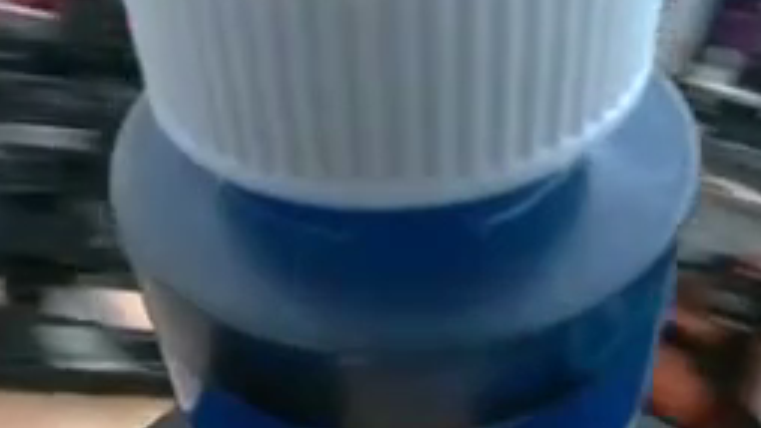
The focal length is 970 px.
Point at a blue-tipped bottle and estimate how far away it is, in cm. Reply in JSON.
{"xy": [408, 160], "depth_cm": 4.8}
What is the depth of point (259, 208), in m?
0.055
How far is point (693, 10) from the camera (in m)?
5.102
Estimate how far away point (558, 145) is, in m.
0.049
